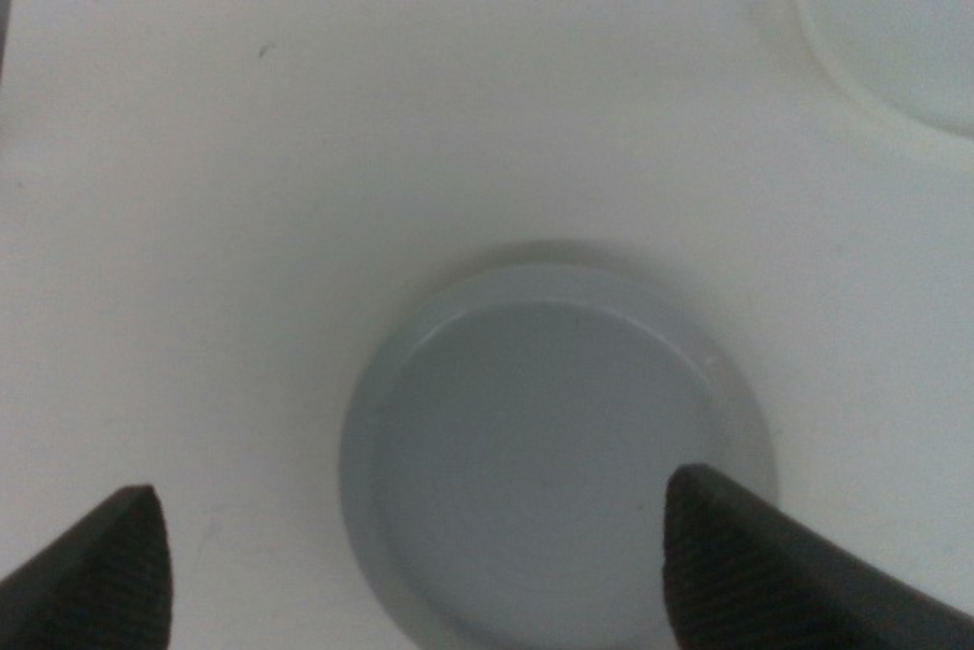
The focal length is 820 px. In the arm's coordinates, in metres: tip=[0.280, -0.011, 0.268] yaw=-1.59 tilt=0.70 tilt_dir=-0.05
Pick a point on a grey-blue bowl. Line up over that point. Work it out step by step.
Grey-blue bowl: pixel (552, 450)
Spot straight below the gripper: (402, 584)
Offset right in the image: about 0.068 m
Offset up in the image: about 0.054 m
Image right, in the arm's axes = (cos(yaw), sin(yaw)) = (cos(-1.59), sin(-1.59)) = (-0.019, -1.000)
Image up, in the arm's axes = (-sin(yaw), cos(yaw)) = (1.000, -0.019)
Move = offset right * image right + offset up * image up = 0.068 * (-0.019, -1.000) + 0.054 * (1.000, -0.019) = (0.053, -0.069) m
Goal = tip + move = (0.280, -0.011) + (0.053, -0.069) = (0.333, -0.080) m
Length of the move = sqrt(0.053^2 + (-0.069)^2) = 0.087 m
Lined up before the move (within 0.02 m)? 0.087 >= 0.02, so no
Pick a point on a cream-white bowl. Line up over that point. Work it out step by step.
Cream-white bowl: pixel (902, 65)
Spot straight below the gripper: (402, 584)
Offset right in the image: about 0.269 m
Offset up in the image: about 0.250 m
Image right, in the arm's axes = (cos(yaw), sin(yaw)) = (cos(-1.59), sin(-1.59)) = (-0.019, -1.000)
Image up, in the arm's axes = (-sin(yaw), cos(yaw)) = (1.000, -0.019)
Move = offset right * image right + offset up * image up = 0.269 * (-0.019, -1.000) + 0.250 * (1.000, -0.019) = (0.245, -0.274) m
Goal = tip + move = (0.280, -0.011) + (0.245, -0.274) = (0.525, -0.285) m
Length of the move = sqrt(0.245^2 + (-0.274)^2) = 0.368 m
Lined up before the move (within 0.02 m)? 0.368 >= 0.02, so no
